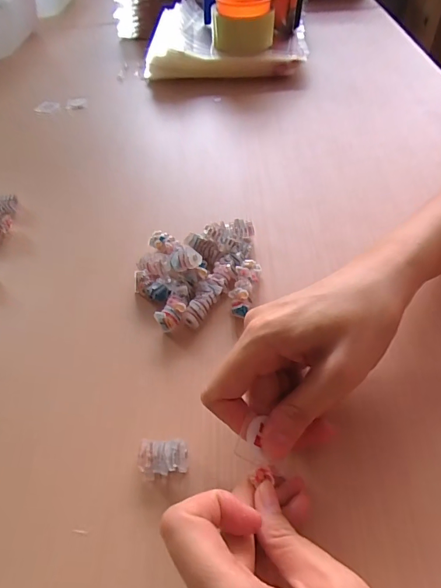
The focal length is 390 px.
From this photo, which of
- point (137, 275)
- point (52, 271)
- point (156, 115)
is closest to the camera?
point (137, 275)

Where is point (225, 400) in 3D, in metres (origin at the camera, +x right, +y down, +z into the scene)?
(0.003, 0.055, 0.202)

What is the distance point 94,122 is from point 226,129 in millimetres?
189

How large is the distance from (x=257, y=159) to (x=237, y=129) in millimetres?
67

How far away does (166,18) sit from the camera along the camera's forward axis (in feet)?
1.976

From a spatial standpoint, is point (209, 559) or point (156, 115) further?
point (156, 115)

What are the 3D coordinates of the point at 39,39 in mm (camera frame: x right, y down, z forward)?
(-348, -491, 746)

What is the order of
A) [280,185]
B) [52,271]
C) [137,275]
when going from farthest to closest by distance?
[280,185] > [52,271] > [137,275]

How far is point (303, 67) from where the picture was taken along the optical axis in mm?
539

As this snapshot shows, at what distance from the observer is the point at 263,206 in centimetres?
38.9

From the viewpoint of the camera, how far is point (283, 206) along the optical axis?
386 millimetres

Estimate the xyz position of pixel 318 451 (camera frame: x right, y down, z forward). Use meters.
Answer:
(0.056, 0.090, 0.220)

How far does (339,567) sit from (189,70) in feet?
1.915

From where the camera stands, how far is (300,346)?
7.76 inches

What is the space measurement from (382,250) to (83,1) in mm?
985

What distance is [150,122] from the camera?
1.662 ft

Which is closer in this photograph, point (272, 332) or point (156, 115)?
point (272, 332)

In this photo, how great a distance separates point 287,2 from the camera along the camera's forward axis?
56.1 centimetres

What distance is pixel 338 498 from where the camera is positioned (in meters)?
0.206

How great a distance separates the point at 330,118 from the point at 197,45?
0.220 meters

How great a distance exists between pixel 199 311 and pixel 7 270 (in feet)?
0.587

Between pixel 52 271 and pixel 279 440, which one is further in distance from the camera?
pixel 52 271

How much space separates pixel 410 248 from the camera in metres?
0.217
